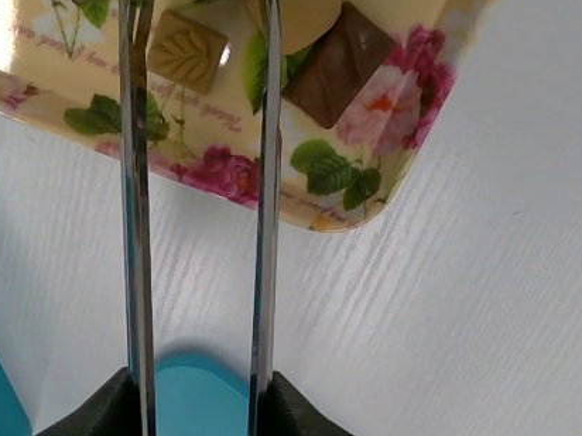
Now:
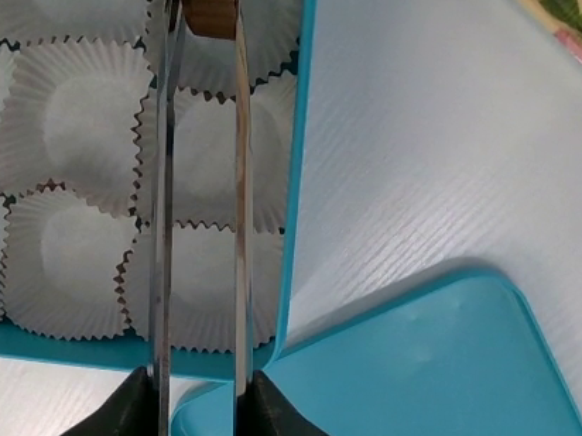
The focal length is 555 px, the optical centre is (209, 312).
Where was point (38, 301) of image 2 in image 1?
out of view
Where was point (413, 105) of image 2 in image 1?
[36, 233]
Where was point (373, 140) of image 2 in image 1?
[21, 273]
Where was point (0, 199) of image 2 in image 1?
out of view
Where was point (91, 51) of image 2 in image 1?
out of view
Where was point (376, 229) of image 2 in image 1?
[69, 347]
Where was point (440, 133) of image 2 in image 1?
[73, 250]
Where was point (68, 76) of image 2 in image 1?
out of view
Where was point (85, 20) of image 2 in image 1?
out of view
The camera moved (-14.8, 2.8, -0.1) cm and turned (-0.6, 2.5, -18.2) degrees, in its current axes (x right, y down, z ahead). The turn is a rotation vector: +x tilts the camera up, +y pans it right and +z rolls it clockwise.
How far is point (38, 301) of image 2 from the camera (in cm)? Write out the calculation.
In image 1: out of view, so can't triangulate
Depth ≈ 25.5 cm
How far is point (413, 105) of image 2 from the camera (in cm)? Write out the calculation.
In image 1: (36, 233)
Lens distortion: small
With the camera's turn undone = (36, 233) rotated by (0.6, -2.5, 18.2) degrees = (44, 171)
Shift in x = 44 - 413 = -369 px
Pixels from centre = 44 - 209 = -165 px
Depth = (focal length · move right - pixels from centre · move ahead) / shift = (555 · (-14.8) - (-165) · (-0.1)) / (-369) = (-8214 - 16.5) / (-369) = -8230.5 / (-369) = 22.3 cm
